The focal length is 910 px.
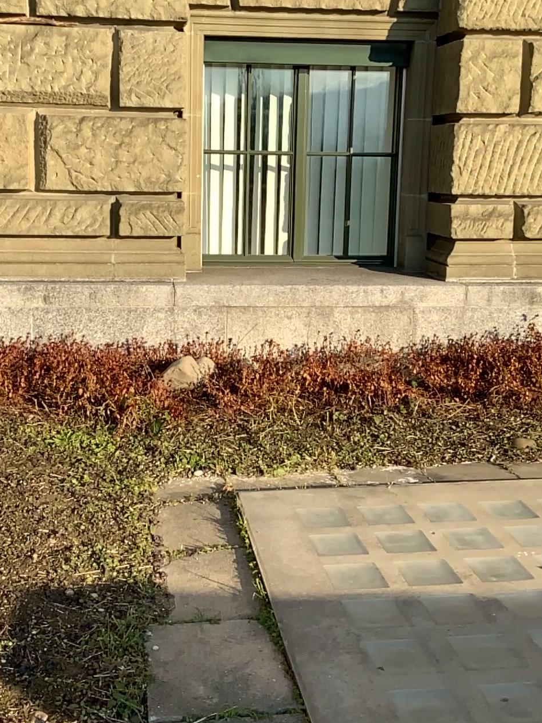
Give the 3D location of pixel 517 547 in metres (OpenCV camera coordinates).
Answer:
(0.87, 0.66, 3.37)

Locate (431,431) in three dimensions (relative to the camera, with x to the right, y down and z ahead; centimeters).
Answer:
(80, 35, 467)

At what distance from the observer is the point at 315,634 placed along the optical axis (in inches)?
109

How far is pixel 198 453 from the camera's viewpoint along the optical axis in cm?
440

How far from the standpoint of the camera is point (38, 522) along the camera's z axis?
11.4 ft

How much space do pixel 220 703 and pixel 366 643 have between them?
50 centimetres

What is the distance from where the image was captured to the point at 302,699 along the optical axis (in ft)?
8.09

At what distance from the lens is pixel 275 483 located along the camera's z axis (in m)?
4.08

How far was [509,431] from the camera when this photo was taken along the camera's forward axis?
15.3ft

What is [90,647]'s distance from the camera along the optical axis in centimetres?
267

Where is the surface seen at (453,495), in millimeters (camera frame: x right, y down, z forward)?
(756, 558, 3915)

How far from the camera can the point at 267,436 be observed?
4.58m

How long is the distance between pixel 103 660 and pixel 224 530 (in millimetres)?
1008

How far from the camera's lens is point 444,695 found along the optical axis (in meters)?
2.49
